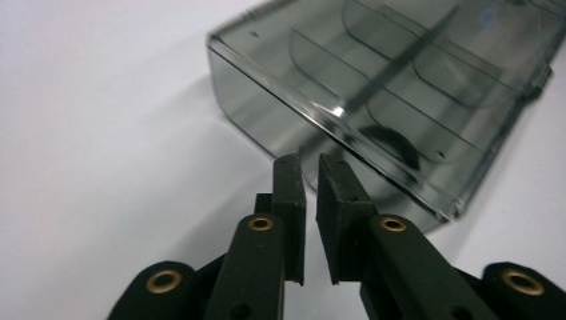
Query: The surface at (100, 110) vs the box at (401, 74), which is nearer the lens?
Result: The surface at (100, 110).
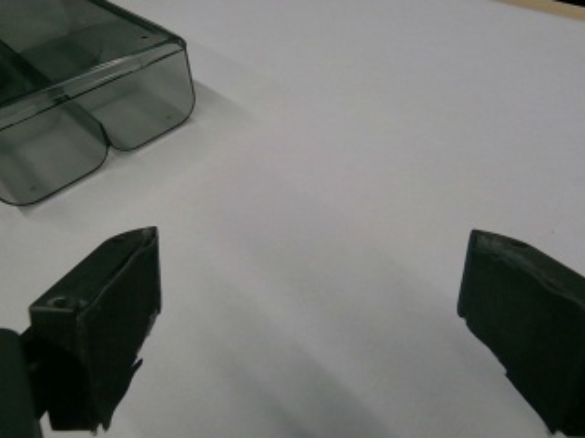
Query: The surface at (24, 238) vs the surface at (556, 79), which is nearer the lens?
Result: The surface at (24, 238).
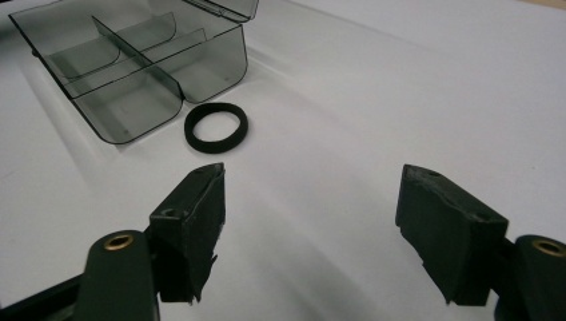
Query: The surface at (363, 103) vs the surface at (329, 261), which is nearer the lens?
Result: The surface at (329, 261).
